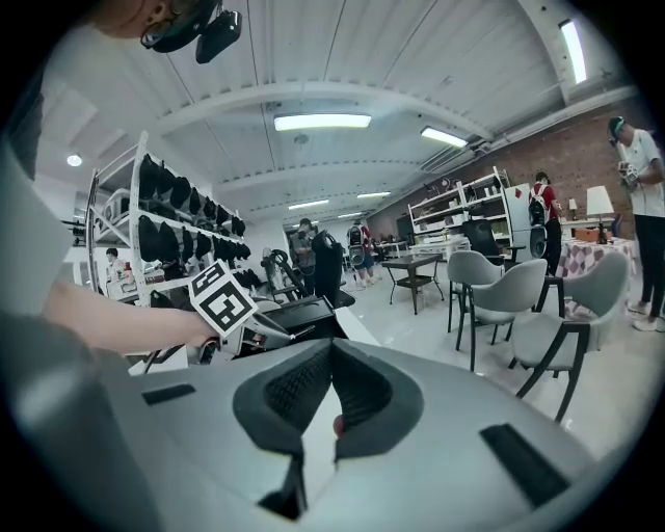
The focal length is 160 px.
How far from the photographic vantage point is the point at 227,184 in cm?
264.6

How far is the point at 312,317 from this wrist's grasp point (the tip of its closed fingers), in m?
0.274

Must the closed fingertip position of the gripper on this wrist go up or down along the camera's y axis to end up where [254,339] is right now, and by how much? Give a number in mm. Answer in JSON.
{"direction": "down", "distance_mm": 68}

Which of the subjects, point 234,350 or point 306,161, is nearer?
point 234,350

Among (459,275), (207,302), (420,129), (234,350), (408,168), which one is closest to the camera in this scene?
(207,302)

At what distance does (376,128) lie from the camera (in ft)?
6.847

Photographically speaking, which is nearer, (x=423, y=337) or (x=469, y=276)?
(x=469, y=276)

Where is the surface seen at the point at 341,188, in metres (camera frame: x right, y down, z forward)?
(0.270, -2.263, 4.421)

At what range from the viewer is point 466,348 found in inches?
37.41

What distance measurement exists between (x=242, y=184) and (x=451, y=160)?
15.901 ft

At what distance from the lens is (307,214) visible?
4.776 meters

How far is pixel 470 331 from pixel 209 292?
181.5 centimetres

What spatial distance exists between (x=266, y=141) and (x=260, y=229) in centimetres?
315.0

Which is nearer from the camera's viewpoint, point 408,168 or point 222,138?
point 222,138

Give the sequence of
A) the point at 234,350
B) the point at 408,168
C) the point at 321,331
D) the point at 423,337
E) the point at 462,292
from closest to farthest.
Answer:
1. the point at 234,350
2. the point at 321,331
3. the point at 462,292
4. the point at 423,337
5. the point at 408,168

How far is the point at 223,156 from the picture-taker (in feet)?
6.274

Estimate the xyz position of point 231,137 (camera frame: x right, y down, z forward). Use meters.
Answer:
(-1.414, -1.768, 1.601)

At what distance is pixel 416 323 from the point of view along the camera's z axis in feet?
5.151

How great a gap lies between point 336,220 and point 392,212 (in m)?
2.013

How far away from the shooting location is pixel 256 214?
4.423 metres

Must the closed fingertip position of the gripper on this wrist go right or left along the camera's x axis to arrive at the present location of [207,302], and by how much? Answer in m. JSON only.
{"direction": "left", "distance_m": 0.146}

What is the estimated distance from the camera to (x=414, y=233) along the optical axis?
4.503 m

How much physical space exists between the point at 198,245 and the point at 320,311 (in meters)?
1.275

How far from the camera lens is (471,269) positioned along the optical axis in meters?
0.896

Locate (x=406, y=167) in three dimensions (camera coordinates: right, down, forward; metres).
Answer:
(1.950, -2.520, 3.495)

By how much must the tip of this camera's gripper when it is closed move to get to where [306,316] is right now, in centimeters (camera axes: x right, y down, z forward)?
(-5.9, 7.9, 27.2)

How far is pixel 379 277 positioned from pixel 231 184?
397.1cm
